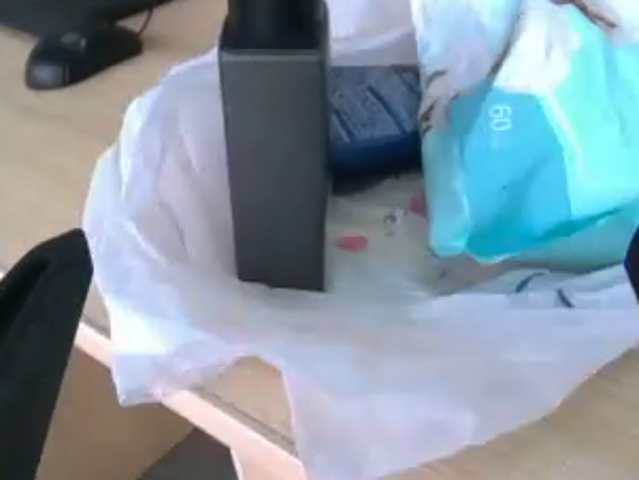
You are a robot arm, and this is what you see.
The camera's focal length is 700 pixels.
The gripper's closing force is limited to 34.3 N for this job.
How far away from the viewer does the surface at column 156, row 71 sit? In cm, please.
51.9
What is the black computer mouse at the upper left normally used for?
Moving a computer's pointer
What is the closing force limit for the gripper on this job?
The gripper's closing force is limited to 34.3 N.
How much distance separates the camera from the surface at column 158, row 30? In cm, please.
59.0
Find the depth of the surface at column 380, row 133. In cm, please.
32.3
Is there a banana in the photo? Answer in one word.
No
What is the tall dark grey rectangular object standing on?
A white plastic bag
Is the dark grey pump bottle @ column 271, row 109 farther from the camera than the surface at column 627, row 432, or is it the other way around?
surface at column 627, row 432
